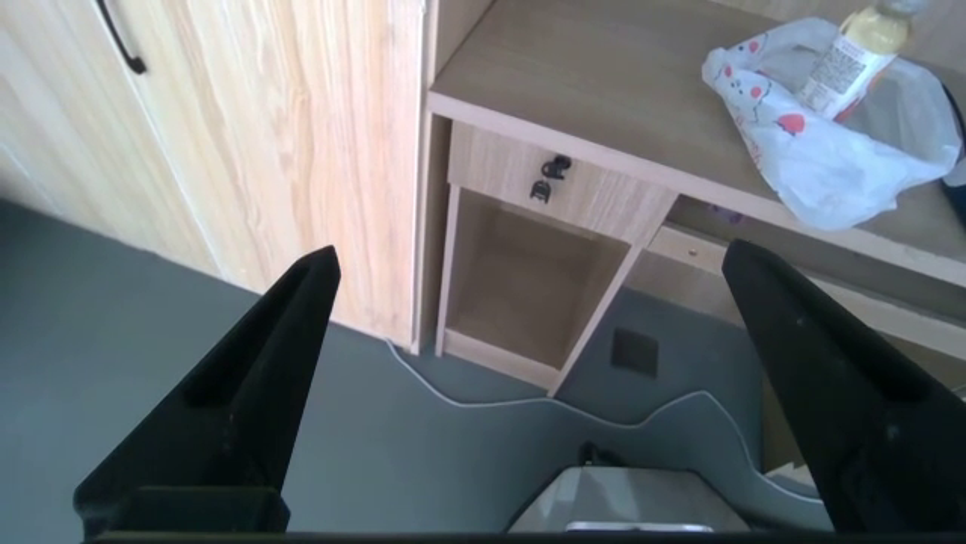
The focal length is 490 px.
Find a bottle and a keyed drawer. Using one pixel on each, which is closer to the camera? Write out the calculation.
Bottle: pixel (877, 27), depth ~ 51.3 cm
Keyed drawer: pixel (595, 201), depth ~ 62.7 cm
Comparison: 51.3 < 62.7
Closer: bottle
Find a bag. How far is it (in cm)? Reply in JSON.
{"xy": [836, 168], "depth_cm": 49.2}
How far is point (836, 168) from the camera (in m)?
0.492
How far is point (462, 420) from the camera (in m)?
1.038
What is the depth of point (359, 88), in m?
0.588
